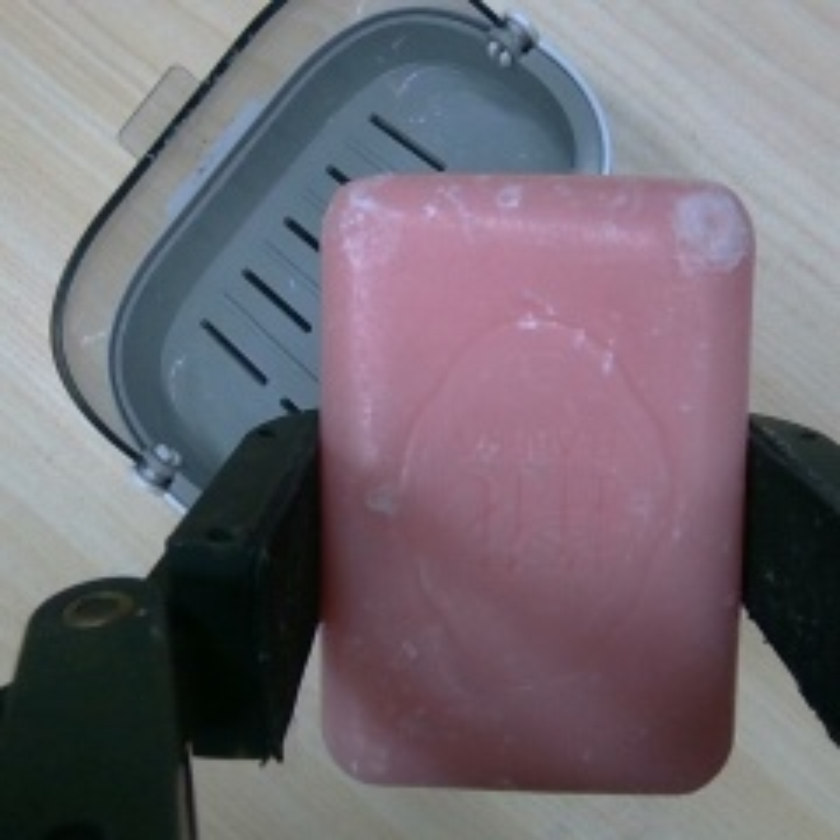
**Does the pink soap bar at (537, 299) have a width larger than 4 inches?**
no

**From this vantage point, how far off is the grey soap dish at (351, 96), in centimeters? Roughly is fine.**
The depth is 19 centimeters.

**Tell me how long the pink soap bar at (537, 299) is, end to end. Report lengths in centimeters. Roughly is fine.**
Somewhere around 7 centimeters.

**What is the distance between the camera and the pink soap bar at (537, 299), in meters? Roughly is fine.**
The depth is 0.08 meters.

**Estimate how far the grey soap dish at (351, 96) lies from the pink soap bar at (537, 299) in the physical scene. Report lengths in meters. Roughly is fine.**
roughly 0.13 meters

